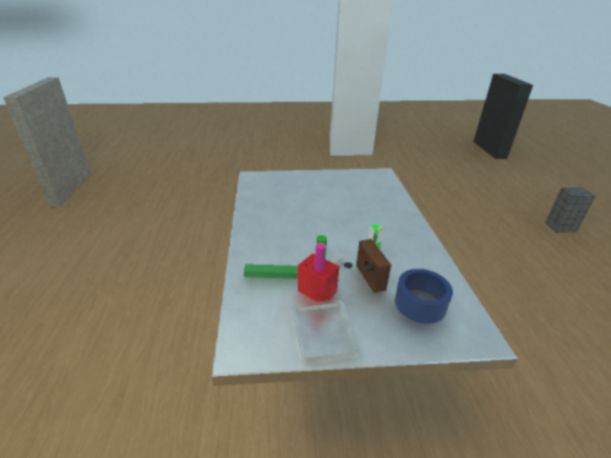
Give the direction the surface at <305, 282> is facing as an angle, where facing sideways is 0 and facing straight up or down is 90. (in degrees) 0°
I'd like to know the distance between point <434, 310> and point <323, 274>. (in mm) 205 millimetres
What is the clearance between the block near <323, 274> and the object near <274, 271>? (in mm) 18 millimetres
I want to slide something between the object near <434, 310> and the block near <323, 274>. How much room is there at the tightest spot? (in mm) 113 millimetres
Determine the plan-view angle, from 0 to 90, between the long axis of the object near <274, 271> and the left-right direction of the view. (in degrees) 1°
